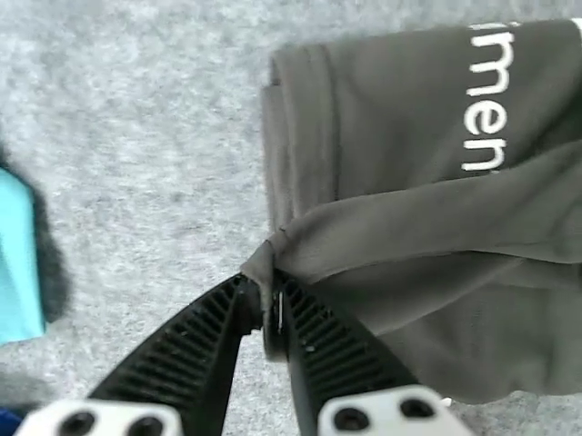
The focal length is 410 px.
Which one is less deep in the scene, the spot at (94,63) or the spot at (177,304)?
The spot at (94,63).

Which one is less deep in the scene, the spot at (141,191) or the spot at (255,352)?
The spot at (141,191).

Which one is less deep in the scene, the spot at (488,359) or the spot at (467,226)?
The spot at (467,226).

